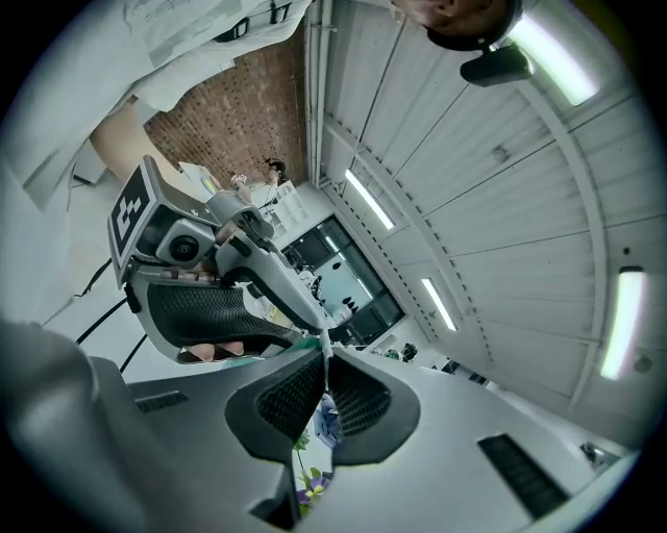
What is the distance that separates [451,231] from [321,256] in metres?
2.937

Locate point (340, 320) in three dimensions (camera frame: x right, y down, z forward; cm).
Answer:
(25.0, 125.8, 385.8)

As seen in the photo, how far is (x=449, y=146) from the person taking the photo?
1065 millimetres

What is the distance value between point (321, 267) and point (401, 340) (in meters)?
2.726

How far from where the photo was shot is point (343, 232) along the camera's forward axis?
4094mm

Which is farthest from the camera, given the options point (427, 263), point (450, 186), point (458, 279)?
point (427, 263)

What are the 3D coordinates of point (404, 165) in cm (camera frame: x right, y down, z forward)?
(94.7, -134.1, 167.7)

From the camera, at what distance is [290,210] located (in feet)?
11.314

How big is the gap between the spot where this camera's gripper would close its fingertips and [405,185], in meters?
2.417

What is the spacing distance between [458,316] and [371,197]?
2816mm

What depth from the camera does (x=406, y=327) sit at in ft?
12.594

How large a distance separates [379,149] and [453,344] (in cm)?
449.1

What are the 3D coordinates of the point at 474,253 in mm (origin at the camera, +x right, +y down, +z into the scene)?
(1842, -214, 1593)

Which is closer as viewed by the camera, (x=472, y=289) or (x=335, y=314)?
(x=472, y=289)

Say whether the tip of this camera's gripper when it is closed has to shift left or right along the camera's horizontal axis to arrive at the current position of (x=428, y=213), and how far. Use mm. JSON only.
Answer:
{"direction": "right", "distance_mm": 1362}

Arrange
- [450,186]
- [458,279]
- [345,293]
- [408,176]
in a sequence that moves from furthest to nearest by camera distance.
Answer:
[345,293]
[458,279]
[408,176]
[450,186]

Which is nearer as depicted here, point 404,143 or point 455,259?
point 404,143

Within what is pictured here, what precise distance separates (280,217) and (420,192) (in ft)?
9.263

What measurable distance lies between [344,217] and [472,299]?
326.9 cm

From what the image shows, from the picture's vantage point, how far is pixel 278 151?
2451 millimetres

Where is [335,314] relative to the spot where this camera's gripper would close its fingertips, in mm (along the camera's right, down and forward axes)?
(124, 1056, 3711)

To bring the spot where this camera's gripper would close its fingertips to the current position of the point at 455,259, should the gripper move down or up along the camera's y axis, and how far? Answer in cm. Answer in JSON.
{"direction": "up", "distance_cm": 20.7}

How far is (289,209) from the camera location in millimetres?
3420

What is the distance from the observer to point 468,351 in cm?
266.6

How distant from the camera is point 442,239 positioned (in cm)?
196.4

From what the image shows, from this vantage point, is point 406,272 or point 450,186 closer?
point 450,186

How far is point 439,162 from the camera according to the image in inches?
50.67
